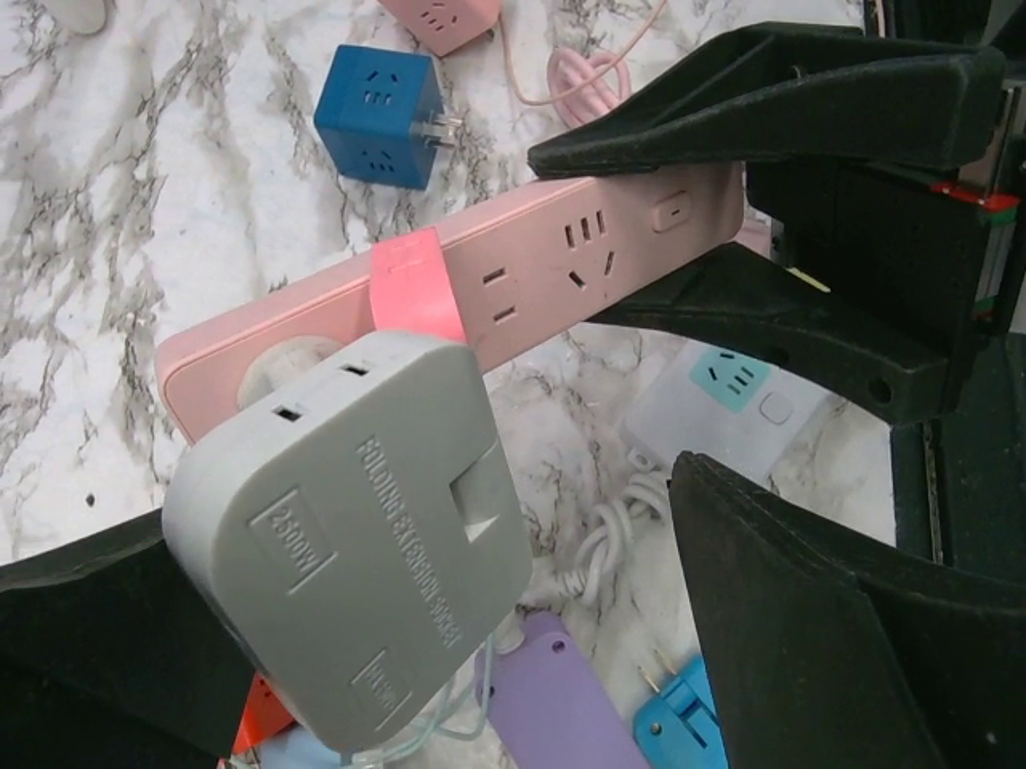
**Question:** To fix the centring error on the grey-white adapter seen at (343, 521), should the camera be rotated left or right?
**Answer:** left

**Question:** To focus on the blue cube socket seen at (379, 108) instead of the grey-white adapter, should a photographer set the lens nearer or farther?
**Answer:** farther

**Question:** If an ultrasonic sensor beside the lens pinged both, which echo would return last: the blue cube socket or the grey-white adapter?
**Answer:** the blue cube socket

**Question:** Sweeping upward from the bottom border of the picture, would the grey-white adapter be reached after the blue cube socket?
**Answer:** no

